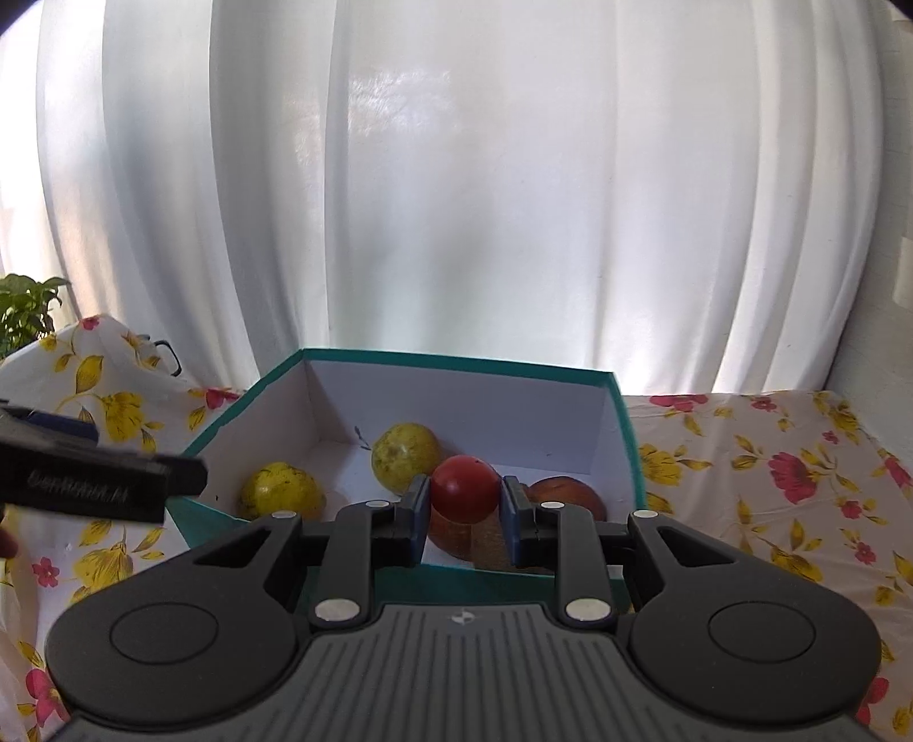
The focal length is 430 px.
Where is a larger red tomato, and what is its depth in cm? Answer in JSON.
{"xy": [464, 483], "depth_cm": 12.0}
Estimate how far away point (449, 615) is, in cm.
5.5
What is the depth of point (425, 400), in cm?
38.6
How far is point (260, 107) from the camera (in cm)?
33.7
